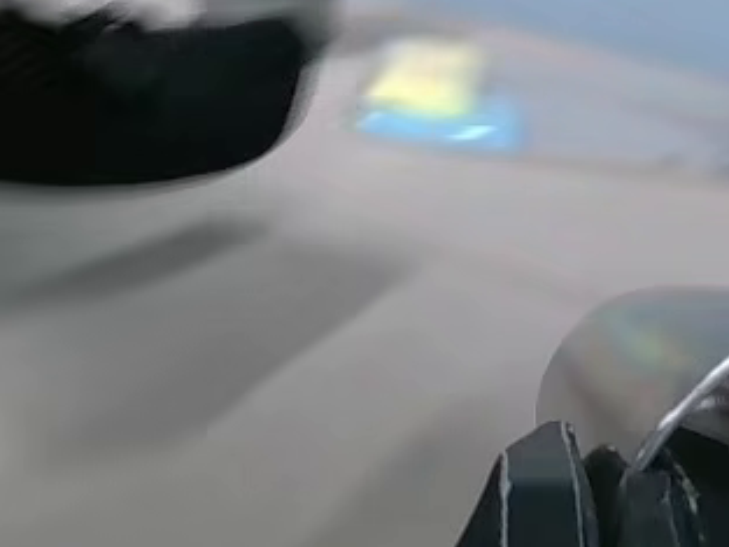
Operator: Quick one: depth of the spot at <282, 434>?
Robot: The spot at <282, 434> sits about 231 millimeters away.
Operator: how far the spot at <529, 459> from the spot at <278, 119>
Robot: Around 196 millimeters.
Operator: Find which of the spot at <692, 150> and the spot at <529, 459> lies farther from the camera.
Robot: The more distant is the spot at <692, 150>.
